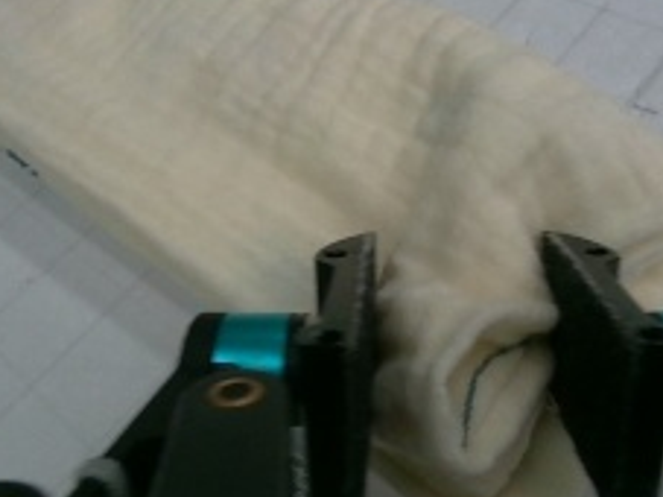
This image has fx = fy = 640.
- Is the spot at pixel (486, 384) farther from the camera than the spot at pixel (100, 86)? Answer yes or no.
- no
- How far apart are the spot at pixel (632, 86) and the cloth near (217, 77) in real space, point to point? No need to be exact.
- 91 mm
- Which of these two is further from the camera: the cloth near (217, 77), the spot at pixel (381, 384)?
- the cloth near (217, 77)
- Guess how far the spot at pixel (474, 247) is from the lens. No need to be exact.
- 96 mm
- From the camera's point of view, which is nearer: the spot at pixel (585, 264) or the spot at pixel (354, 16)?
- the spot at pixel (585, 264)
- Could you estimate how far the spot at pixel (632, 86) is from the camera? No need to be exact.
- 134 mm
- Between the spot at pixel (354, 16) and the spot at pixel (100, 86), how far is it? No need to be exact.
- 60 mm
